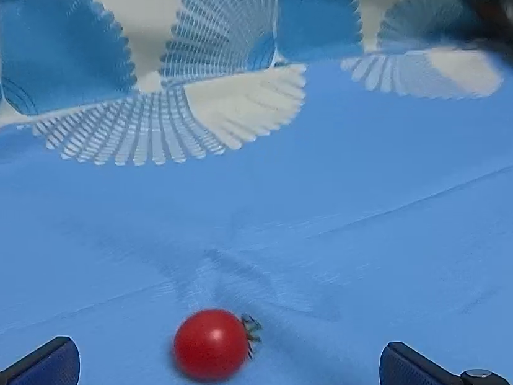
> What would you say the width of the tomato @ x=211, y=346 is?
roughly 32 mm
